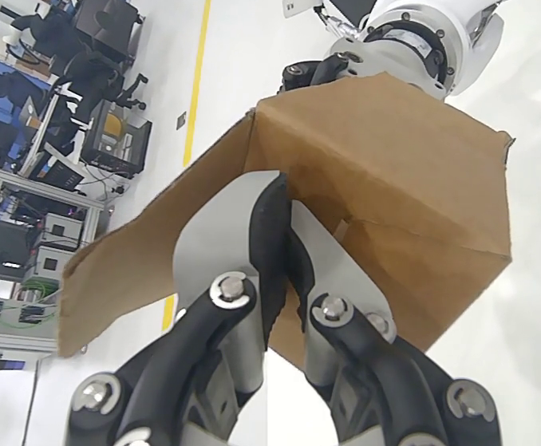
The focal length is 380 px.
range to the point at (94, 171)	308 centimeters
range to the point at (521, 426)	35 centimeters
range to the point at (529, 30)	43 centimeters
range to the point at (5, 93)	347 centimeters
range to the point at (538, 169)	39 centimeters
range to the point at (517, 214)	40 centimeters
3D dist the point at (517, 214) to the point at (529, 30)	23 centimeters
